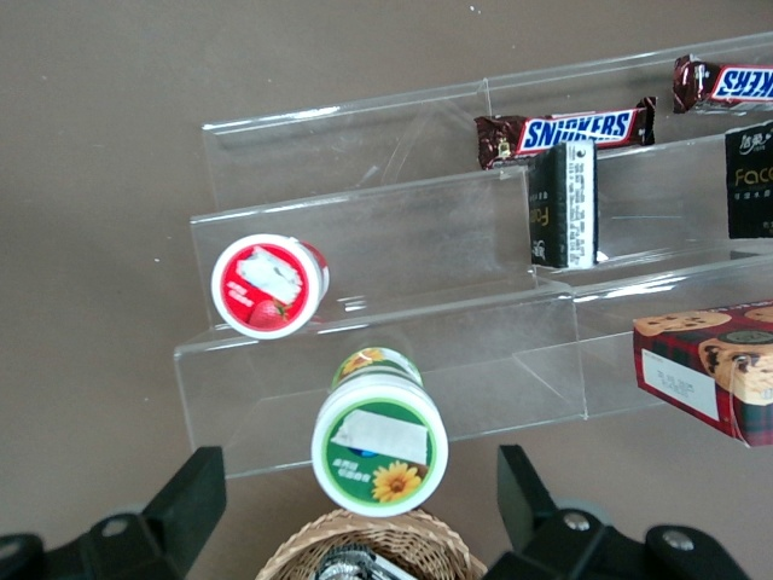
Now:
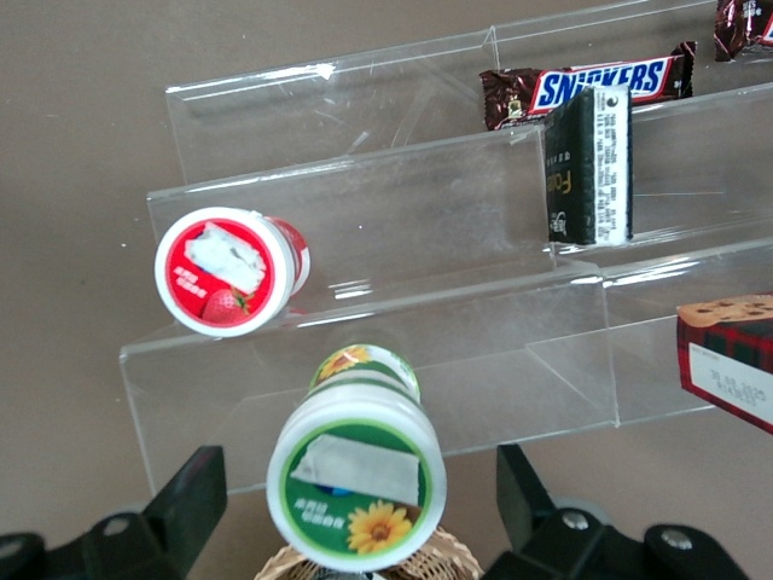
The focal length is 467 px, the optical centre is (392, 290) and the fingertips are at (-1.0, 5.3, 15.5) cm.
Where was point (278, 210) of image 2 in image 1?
[303, 234]
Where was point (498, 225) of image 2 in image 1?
[488, 249]
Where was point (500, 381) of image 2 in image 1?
[489, 379]
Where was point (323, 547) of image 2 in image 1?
[353, 497]
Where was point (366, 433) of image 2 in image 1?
[388, 408]
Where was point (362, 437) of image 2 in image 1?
[385, 412]
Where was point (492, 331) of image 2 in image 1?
[482, 338]
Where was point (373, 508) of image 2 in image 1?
[392, 466]
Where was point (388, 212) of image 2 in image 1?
[396, 236]
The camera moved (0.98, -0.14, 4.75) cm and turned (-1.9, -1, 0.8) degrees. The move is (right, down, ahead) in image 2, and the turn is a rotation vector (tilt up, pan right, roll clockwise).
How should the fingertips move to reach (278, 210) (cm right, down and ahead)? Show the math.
In image 1: (303, 234)
Lens distortion: small
Corrected for the turn = (303, 234) rotated by (1.9, 1, -0.8) degrees = (310, 220)
Disparity in x = 310 − 278 = 32 px
Pixels from centre = 310 − 392 = -82 px
Depth = (focal length × move right − pixels from centre × move ahead) ÷ disparity = (467 × 0.98 − (-82) × 4.75) ÷ 32 = (457.66 − (-389.5)) ÷ 32 = 847.16 ÷ 32 = 26.5 cm
Right of the camera = (x − centre x) × depth ÷ focal length = (278 − 392) × 26.5 ÷ 467 = -6.5 cm
Down from the camera = (y − centre y) × depth ÷ focal length = (210 − 290) × 26.5 ÷ 467 = -4.5 cm
From the fingertips = (right, down, depth) − fingertips = (-6.5, -4.5, 26.5) − (-1.0, 5.3, 15.5) = (-5.5, -9.8, 11.0) cm
Would closing now pinch that exact spot? no
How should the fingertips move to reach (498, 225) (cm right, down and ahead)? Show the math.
In image 1: (488, 249)
Lens distortion: small
Corrected for the turn = (488, 249) rotated by (1.9, 1, -0.8) degrees = (496, 232)
Disparity in y = 232 − 225 = 7 px, too small to triangulate
Estimated depth ≈ 28.1 cm
Right of the camera = (x − centre x) × depth ÷ focal length = (498 − 392) × 28.1 ÷ 467 = 6.4 cm
Down from the camera = (y − centre y) × depth ÷ focal length = (225 − 290) × 28.1 ÷ 467 = -3.9 cm
From the fingertips = (right, down, depth) − fingertips = (6.4, -3.9, 28.1) − (-1.0, 5.3, 15.5) = (7.4, -9.2, 12.6) cm
Would closing now pinch that exact spot? no
